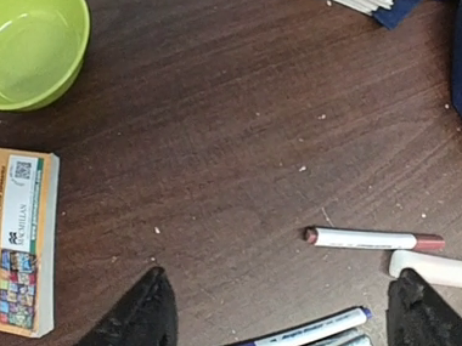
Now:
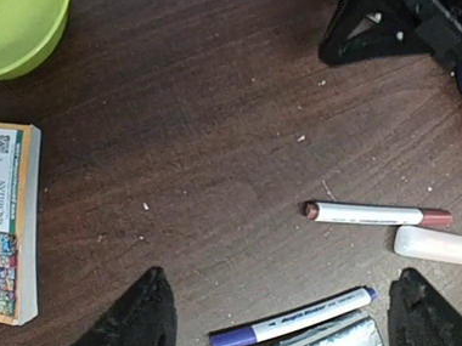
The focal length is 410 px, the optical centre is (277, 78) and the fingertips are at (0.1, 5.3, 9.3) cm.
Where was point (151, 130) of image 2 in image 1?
[163, 160]
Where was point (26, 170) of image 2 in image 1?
[46, 195]
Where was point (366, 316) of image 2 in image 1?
[362, 334]
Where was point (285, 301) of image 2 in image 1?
[285, 319]
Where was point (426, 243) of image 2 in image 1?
[419, 266]
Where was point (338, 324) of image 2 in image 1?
[335, 341]
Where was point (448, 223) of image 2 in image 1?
[440, 248]
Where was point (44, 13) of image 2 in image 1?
[63, 49]
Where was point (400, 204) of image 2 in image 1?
[395, 230]
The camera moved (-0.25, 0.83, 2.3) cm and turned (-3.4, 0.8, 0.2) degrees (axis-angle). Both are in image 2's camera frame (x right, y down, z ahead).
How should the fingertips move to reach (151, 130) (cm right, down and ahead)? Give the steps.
In image 1: (163, 160)
Lens distortion: small
Without the rotation = (163, 160) rotated by (3.4, -0.8, -0.2) degrees = (158, 136)
Shift in x = 158 - 151 = 7 px, too small to triangulate
Depth ≈ 27.4 cm
Right of the camera ≈ -8.8 cm
Down from the camera ≈ 3.6 cm
Offset = (right, down, depth) - fingertips = (-8.8, 3.6, 27.4) - (0.1, 5.3, 9.3) = (-8.9, -1.7, 18.1) cm
If I closed now, would that point be between the fingertips? no
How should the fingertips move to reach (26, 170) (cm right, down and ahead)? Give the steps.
In image 1: (46, 195)
Lens distortion: too large to triangulate
Depth ≈ 22.3 cm
Right of the camera ≈ -16.0 cm
Down from the camera ≈ 5.9 cm
Offset = (right, down, depth) - fingertips = (-16.0, 5.9, 22.3) - (0.1, 5.3, 9.3) = (-16.1, 0.6, 13.0) cm
If I closed now, would that point be between the fingertips? no
